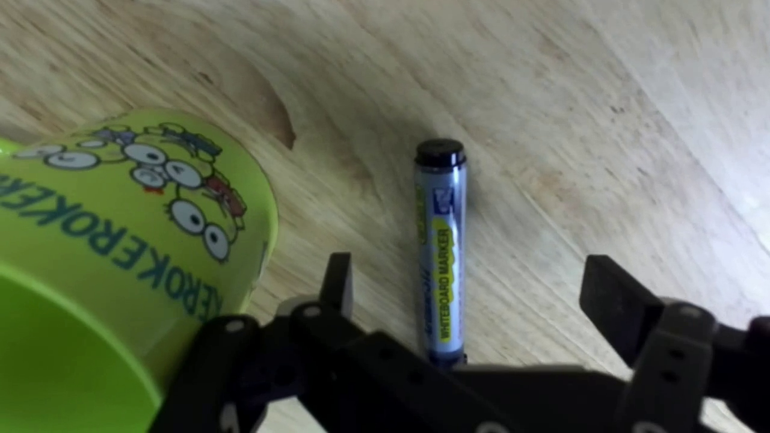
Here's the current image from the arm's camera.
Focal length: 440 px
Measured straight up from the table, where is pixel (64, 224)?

80 millimeters

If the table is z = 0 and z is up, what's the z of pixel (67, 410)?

70 millimeters

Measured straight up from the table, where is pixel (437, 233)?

18 millimeters

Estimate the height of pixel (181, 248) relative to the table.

66 millimeters

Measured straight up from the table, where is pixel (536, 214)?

0 millimeters

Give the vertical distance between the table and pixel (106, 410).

69 millimeters

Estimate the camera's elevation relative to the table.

158 millimeters

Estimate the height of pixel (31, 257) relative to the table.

91 millimeters

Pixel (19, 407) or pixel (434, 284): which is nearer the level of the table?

pixel (434, 284)

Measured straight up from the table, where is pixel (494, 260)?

0 millimeters

